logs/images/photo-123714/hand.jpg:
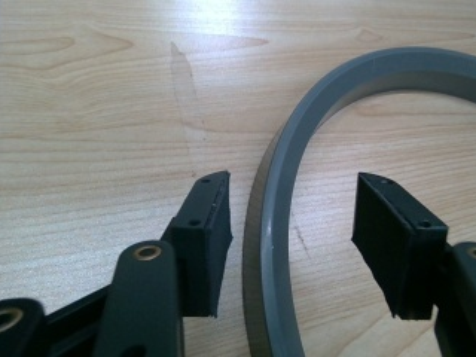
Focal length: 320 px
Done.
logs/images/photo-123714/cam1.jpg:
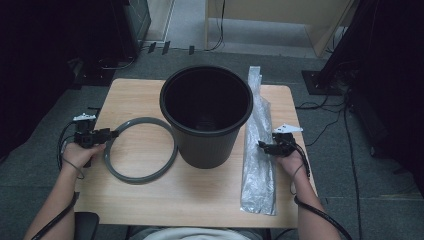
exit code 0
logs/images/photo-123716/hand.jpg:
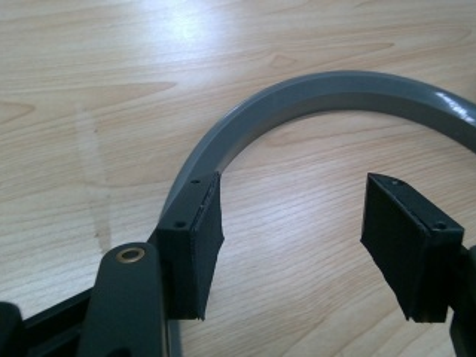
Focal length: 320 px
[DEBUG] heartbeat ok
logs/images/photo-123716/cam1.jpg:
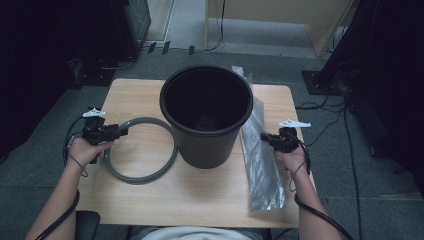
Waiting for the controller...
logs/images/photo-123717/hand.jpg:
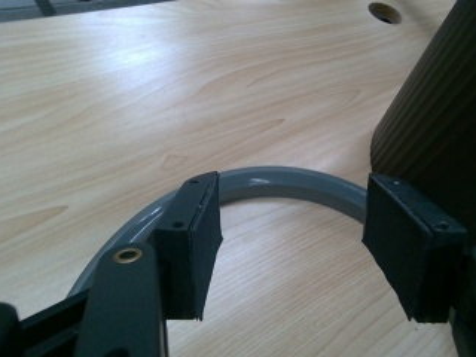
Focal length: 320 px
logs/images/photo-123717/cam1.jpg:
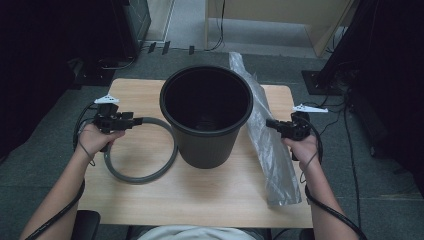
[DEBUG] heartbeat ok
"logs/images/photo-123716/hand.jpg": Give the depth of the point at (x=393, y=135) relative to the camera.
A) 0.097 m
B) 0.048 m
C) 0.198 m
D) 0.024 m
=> C
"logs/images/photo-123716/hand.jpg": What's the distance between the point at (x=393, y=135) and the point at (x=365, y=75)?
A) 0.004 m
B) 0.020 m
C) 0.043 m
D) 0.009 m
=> C
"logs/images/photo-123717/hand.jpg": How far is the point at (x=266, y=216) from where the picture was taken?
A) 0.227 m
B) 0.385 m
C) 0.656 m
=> A
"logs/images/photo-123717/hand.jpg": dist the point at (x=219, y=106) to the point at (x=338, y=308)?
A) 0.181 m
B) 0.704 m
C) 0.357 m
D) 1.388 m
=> A
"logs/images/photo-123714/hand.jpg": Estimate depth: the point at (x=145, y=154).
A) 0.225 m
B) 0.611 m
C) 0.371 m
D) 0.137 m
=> D
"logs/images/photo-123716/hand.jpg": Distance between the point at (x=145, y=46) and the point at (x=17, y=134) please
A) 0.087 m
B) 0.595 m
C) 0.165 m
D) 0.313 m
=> A
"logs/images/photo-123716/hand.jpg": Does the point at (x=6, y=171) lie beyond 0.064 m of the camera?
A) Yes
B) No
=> A
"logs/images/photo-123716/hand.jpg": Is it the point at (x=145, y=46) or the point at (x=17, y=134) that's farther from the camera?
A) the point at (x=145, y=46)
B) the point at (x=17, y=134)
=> A
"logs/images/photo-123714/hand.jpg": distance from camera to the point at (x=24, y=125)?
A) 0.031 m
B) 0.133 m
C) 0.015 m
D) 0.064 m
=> B
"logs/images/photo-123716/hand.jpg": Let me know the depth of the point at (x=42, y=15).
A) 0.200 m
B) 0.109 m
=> A
